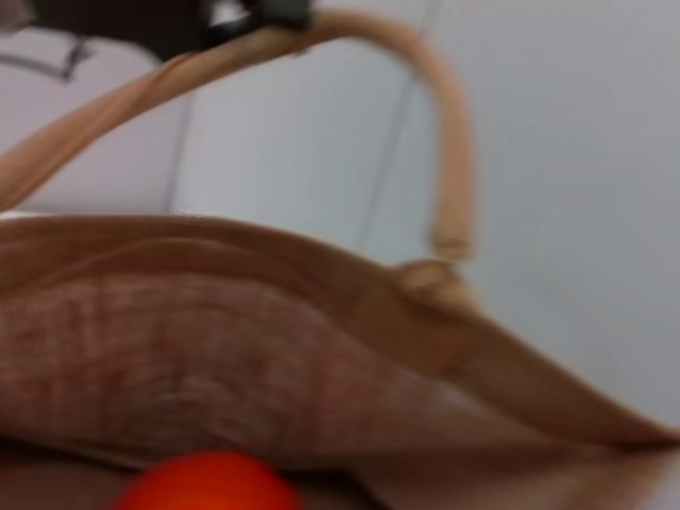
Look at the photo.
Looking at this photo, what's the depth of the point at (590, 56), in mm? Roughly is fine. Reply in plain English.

It's about 404mm away.

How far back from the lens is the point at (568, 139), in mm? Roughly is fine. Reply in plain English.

Its depth is about 412mm.

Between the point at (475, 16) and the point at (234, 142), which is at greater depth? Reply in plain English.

The point at (234, 142) sits farther back.

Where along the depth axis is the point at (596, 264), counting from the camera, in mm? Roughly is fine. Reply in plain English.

Around 392mm.

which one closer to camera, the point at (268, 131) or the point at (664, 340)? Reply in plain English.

Going with the point at (664, 340).

